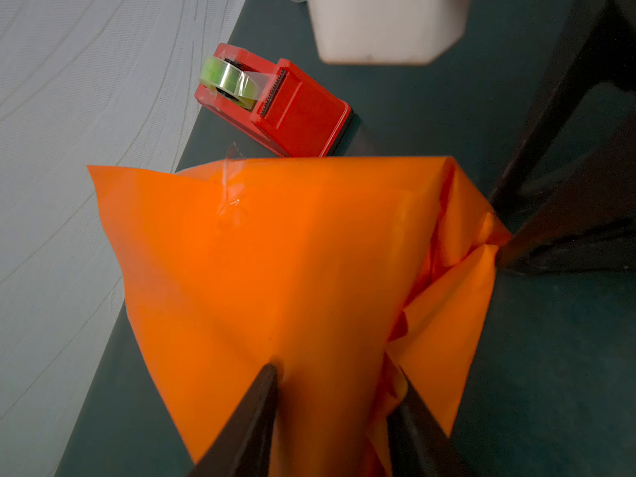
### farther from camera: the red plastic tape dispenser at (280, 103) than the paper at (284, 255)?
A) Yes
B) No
A)

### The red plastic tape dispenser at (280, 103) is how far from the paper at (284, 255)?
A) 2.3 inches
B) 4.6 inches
B)

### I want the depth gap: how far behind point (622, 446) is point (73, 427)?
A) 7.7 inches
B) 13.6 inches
B)

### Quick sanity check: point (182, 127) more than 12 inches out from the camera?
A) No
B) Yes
B)

